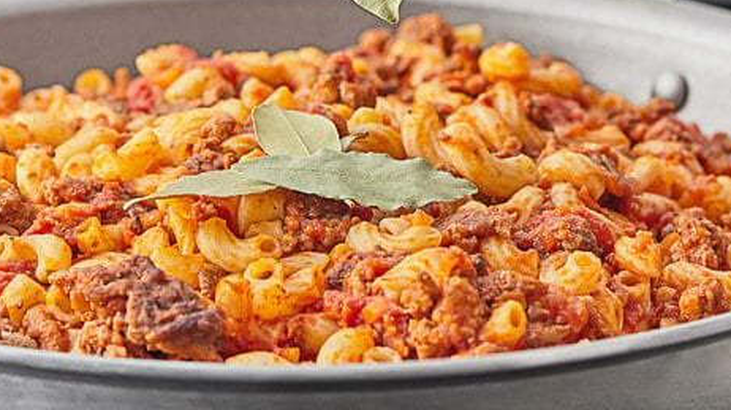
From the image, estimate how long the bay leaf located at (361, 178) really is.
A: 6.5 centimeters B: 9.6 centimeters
A
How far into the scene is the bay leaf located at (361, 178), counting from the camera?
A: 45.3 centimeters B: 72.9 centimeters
B
